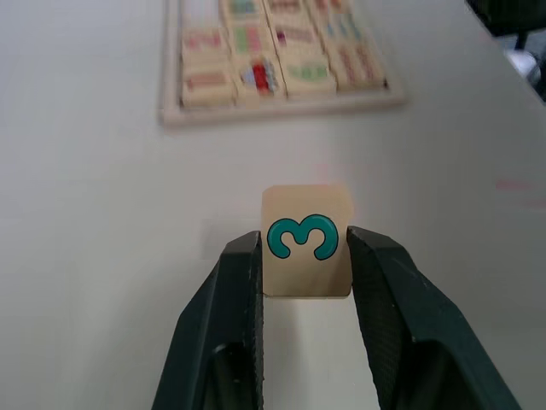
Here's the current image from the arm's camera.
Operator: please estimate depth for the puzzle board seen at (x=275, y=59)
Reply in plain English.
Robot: I'd say 19.5 cm.
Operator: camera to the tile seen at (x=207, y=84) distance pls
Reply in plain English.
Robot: About 18.2 cm.
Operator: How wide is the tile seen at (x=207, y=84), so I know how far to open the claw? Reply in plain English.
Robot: Approximately 2.9 cm.
